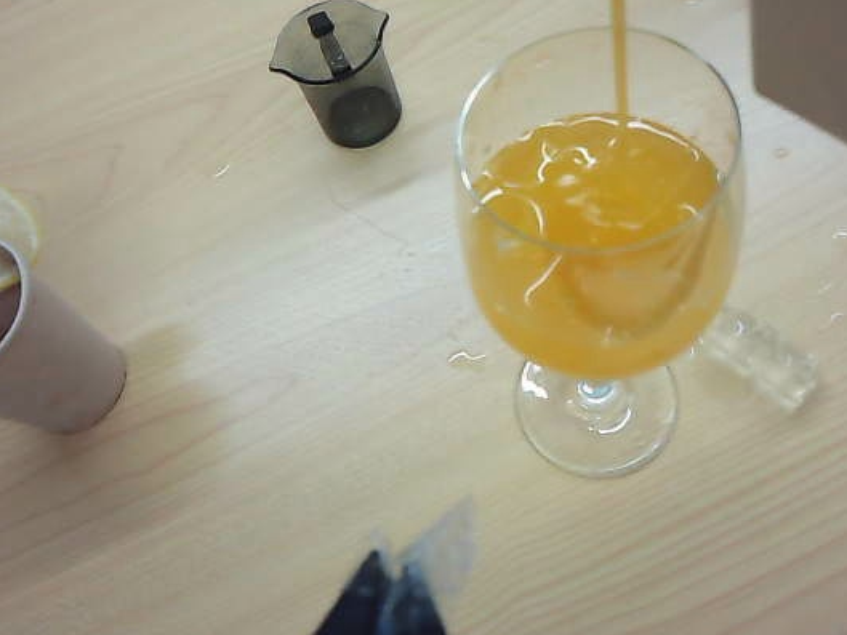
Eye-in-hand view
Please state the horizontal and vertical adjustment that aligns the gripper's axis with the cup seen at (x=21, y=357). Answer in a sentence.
Go 180mm to the left and 97mm down.
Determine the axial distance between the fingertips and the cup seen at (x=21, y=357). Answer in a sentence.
It's 194mm.
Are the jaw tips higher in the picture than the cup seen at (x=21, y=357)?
No.
